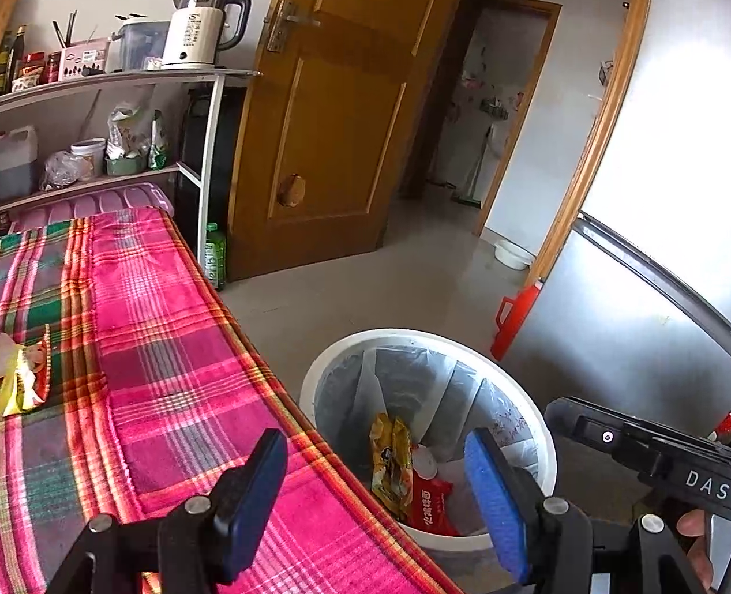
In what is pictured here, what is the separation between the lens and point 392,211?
2.459 m

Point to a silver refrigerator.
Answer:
(726,177)

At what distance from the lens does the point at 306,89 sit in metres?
1.005

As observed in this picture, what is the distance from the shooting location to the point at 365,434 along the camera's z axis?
405 mm

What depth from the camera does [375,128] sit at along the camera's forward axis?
1.309m

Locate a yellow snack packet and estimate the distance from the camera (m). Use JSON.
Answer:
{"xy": [393, 459], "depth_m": 0.349}

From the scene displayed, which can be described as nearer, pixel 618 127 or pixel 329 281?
pixel 618 127

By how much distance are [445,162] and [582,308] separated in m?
2.881

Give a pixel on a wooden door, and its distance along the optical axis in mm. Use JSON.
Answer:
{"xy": [344, 119], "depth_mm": 1179}

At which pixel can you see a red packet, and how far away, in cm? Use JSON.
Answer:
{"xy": [431, 508], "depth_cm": 34.5}

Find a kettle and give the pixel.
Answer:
(201, 30)

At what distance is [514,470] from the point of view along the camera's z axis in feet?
0.272

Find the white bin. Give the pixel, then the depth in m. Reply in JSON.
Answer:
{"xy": [322, 367], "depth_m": 0.304}

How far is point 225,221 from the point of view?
3.712ft

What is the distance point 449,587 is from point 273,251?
4.177ft

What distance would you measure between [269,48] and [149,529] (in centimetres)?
113.3

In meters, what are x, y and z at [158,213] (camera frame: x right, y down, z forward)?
(-0.274, -0.120, 0.409)

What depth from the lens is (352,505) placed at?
0.161 meters

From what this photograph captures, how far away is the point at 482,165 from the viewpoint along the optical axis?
3.489 m

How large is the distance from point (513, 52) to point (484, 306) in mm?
2668

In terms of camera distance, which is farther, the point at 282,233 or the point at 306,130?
the point at 282,233

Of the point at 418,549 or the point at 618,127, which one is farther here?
the point at 618,127

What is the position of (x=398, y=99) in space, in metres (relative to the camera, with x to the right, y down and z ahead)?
(0.129, -0.815, 1.291)
